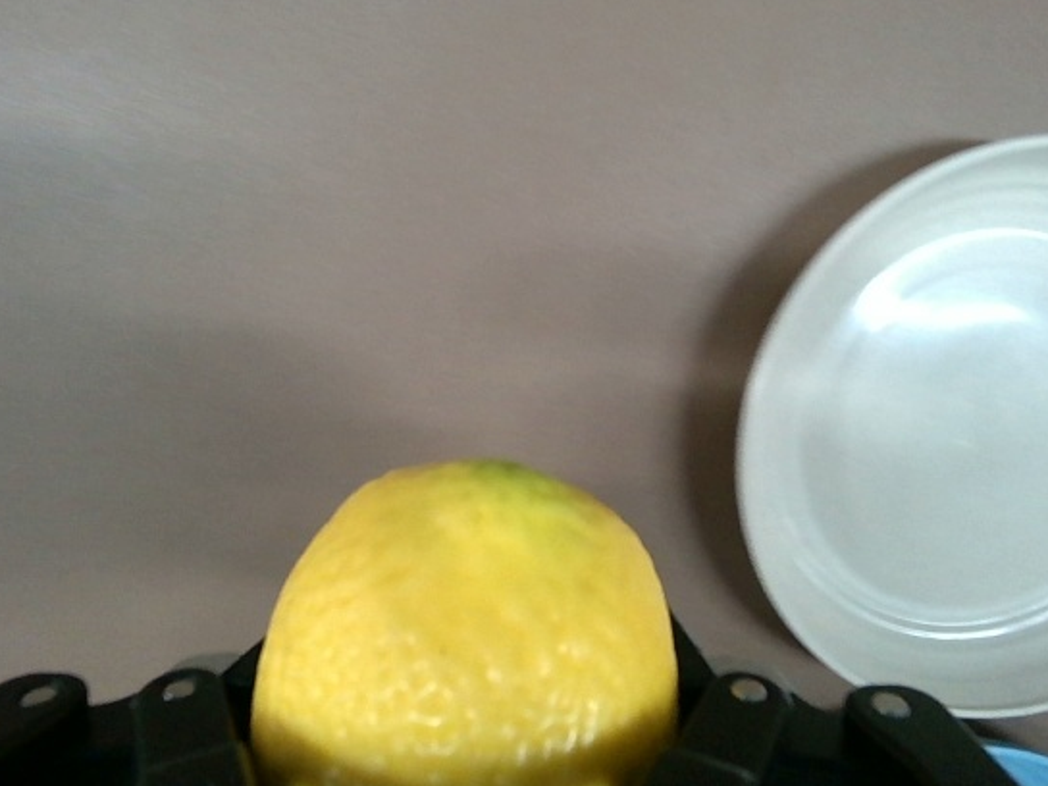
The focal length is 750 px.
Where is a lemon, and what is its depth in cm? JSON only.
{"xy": [469, 646], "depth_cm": 9.2}
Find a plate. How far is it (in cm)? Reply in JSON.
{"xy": [944, 430], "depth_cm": 25.8}
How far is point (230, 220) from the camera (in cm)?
23.3
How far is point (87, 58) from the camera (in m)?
0.222
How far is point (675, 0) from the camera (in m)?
0.232
